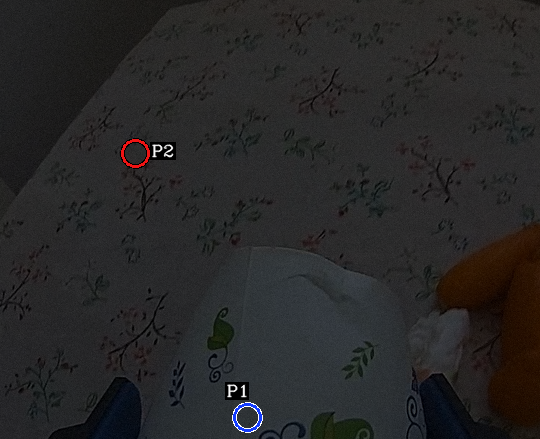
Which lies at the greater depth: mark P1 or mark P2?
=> mark P2
